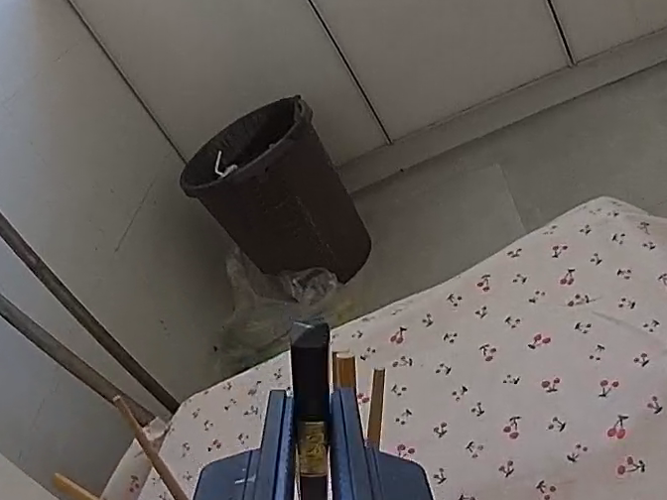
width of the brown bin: 8.3 inches
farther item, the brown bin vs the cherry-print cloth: the brown bin
